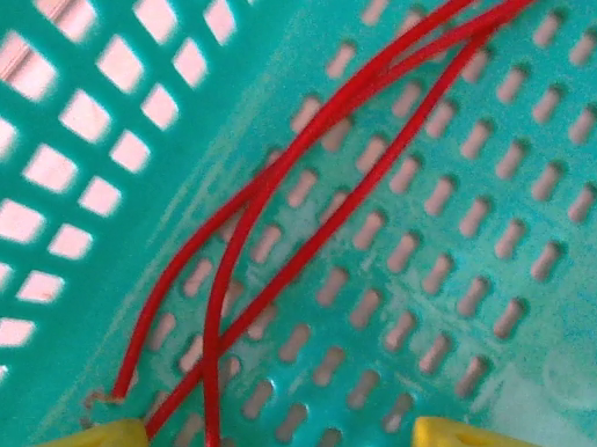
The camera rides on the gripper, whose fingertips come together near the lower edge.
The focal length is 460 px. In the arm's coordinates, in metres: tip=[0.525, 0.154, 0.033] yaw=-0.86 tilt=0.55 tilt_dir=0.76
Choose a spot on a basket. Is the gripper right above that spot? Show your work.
Basket: at (550, 227)
Spot straight below the gripper: (280, 433)
Error right in the picture ≈ 0.059 m
Error up in the picture ≈ 0.044 m
Picture right, in the arm's axes = (cos(yaw), sin(yaw)) = (cos(-0.86), sin(-0.86)) = (0.652, -0.758)
Picture up, in the arm's axes = (-sin(yaw), cos(yaw)) = (0.758, 0.652)
Move = error right × picture right + error up × picture up = 0.059 × (0.652, -0.758) + 0.044 × (0.758, 0.652) = (0.072, -0.016) m
New position = tip + move = (0.525, 0.154) + (0.072, -0.016) = (0.597, 0.138) m
Distance to move = √(0.072² + (-0.016)²) = 0.074 m
Lined up (within 0.02 m)? 0.074 ≥ 0.02, so no
